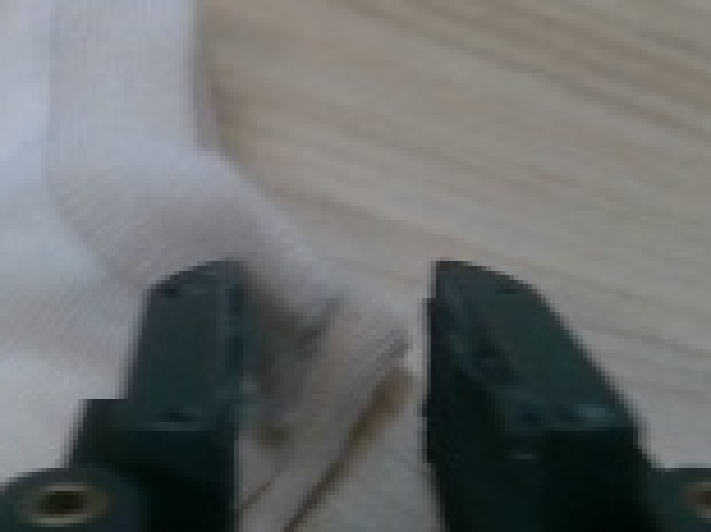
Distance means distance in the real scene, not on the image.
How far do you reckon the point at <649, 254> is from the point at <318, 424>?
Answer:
It's about 50 mm.
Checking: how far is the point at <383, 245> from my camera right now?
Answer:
It's about 129 mm away.
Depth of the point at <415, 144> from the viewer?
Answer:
Around 136 mm.
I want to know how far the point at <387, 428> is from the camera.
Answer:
The depth is 100 mm.
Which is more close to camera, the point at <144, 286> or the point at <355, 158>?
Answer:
Pretty sure it's the point at <144, 286>.
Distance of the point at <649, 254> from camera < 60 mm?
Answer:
no
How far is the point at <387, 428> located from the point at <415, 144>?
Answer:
Approximately 49 mm.
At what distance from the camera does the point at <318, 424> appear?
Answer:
Roughly 98 mm.
